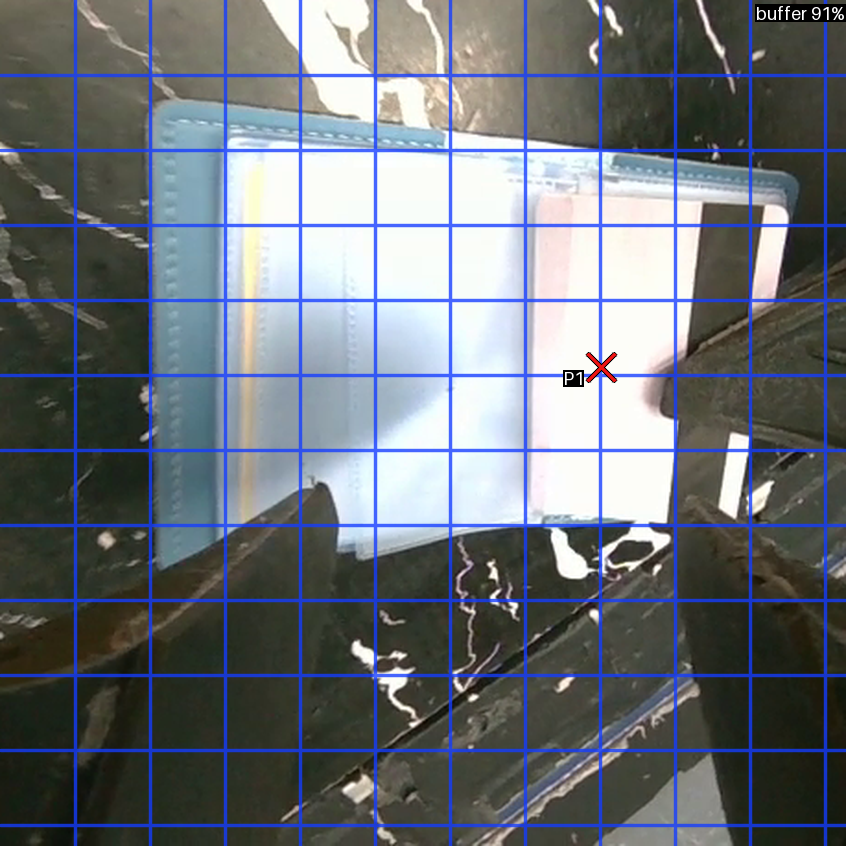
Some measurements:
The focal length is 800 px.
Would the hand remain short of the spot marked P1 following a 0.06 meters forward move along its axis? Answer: no
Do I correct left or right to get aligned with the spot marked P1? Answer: right
